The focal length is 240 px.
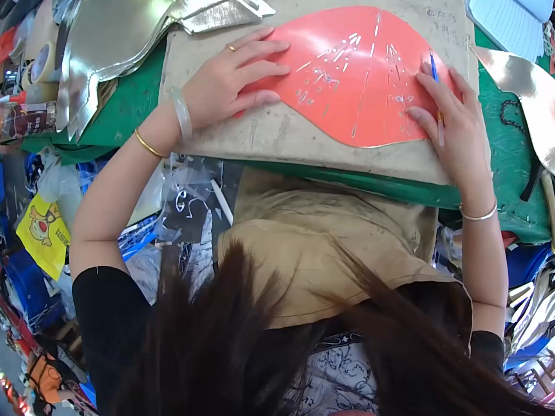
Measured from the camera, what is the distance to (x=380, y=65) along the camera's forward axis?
223 mm

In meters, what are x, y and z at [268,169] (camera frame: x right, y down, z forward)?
(-0.016, -0.064, 0.397)

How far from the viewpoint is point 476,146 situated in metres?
0.188

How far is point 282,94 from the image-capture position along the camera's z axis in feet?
0.826

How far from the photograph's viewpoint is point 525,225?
255mm

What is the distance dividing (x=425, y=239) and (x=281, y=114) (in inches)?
12.55

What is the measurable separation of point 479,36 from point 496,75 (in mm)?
69

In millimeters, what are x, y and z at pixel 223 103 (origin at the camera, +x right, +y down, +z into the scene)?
(-58, -106, 225)

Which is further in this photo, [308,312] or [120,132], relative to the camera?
[120,132]

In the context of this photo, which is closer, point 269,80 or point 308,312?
point 308,312

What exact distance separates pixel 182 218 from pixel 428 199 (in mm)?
1061

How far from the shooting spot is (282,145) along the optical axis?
27.1cm

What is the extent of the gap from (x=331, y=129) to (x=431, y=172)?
5.37 inches

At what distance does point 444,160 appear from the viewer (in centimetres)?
22.4

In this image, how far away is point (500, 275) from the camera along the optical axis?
0.683 feet

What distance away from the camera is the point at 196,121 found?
0.238m

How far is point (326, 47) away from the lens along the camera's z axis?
0.227m

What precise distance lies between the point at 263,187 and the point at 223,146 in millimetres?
146

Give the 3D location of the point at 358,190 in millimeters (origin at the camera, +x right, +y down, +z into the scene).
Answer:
(123, -27, 353)

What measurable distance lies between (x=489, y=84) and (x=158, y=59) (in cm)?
49.6
